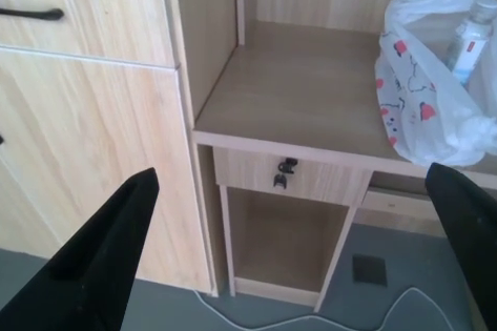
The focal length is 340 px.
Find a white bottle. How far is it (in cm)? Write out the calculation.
Pixel: (474, 29)
Opposite edges: (456, 29), (484, 44)
Apparent span = √((484 - 456)² + (44 - 29)²) = 32 px
True span ≈ 4.5 cm
Depth = focal length × true span / apparent span = 340 × 4.5 / 32 = 47.8 cm
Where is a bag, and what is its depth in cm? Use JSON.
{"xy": [451, 124], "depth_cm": 43.2}
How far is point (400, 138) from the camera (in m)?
0.521
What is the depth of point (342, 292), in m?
1.031
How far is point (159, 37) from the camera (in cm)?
44.3
